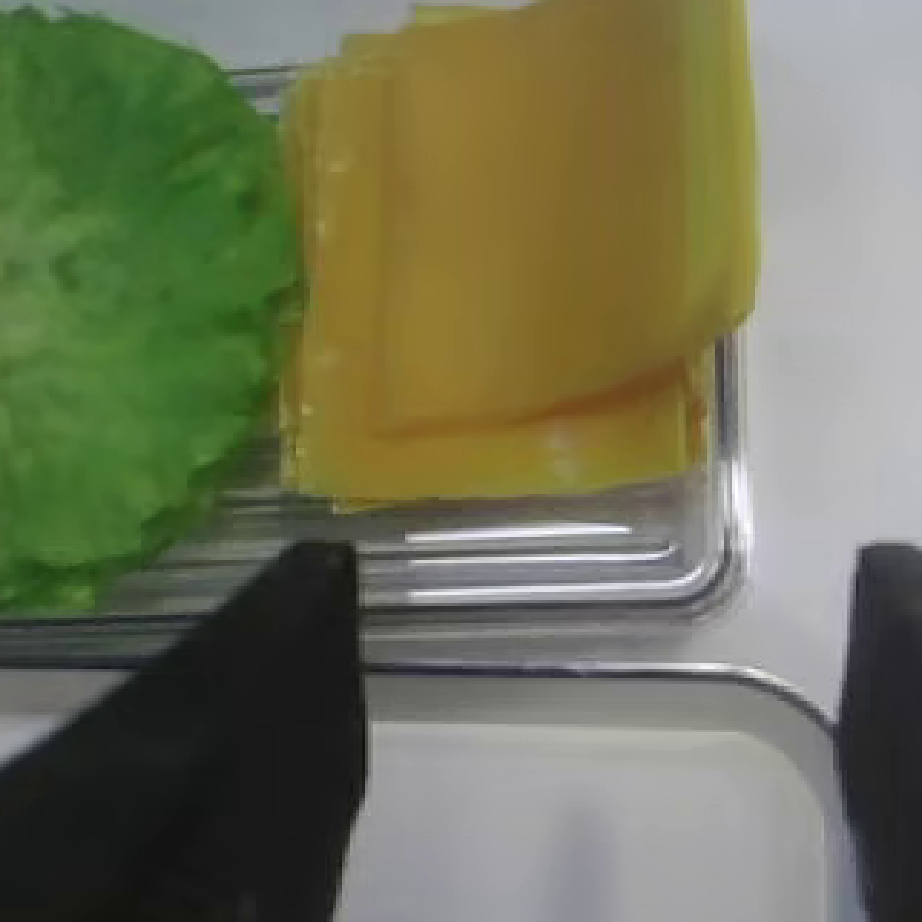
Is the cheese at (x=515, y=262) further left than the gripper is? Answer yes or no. yes
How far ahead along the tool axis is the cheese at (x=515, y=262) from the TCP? 13.8 cm or so.
